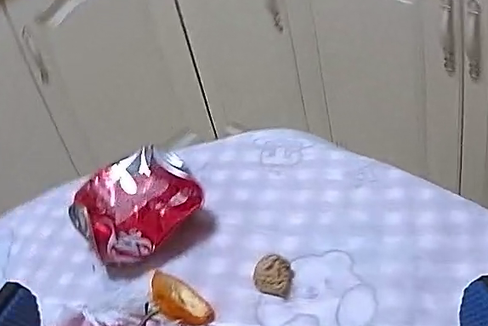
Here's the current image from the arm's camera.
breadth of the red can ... 9 cm
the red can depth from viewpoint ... 40 cm
